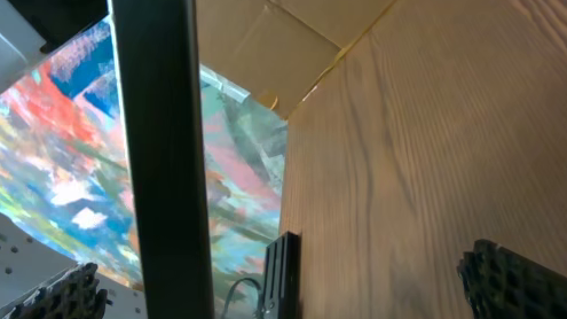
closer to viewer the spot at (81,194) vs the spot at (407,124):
spot at (407,124)
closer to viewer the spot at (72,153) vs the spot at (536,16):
spot at (536,16)
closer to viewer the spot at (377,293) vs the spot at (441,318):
spot at (441,318)
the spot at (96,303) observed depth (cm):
9.3
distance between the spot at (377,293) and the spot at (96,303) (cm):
33.8
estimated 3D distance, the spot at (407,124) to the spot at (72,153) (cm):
96.6
